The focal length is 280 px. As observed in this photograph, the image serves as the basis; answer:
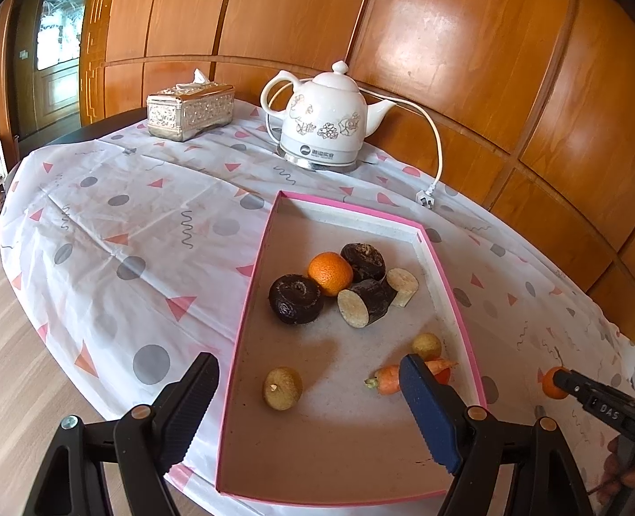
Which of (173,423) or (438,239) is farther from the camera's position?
(438,239)

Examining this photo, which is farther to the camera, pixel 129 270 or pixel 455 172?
pixel 455 172

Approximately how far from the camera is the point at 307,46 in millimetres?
475

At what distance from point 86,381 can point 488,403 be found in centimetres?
36.1

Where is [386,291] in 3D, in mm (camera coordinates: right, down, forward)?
(64, 30, 247)

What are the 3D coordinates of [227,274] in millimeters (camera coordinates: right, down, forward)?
(-81, 14, 238)

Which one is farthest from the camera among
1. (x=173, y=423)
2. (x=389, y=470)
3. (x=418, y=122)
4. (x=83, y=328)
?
(x=418, y=122)

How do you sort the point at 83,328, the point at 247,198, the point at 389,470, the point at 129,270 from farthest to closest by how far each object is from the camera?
the point at 247,198
the point at 129,270
the point at 83,328
the point at 389,470

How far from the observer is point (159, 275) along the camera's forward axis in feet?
0.701

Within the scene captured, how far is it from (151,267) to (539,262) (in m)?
0.659

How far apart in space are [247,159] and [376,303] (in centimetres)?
33.3

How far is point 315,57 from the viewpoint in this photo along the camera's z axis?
0.487m

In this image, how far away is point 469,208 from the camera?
0.491 m

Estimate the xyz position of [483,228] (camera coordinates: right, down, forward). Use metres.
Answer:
(0.322, -0.063, 0.460)

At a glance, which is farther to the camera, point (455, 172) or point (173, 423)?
point (455, 172)

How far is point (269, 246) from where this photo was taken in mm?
272

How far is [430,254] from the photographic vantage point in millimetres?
296

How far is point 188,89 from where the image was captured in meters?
0.425

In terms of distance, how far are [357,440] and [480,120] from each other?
1.814 feet

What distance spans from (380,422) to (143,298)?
0.689 feet

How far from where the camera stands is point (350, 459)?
0.141 metres

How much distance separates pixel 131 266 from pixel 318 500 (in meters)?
0.243

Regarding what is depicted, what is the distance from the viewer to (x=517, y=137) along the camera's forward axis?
1.285ft
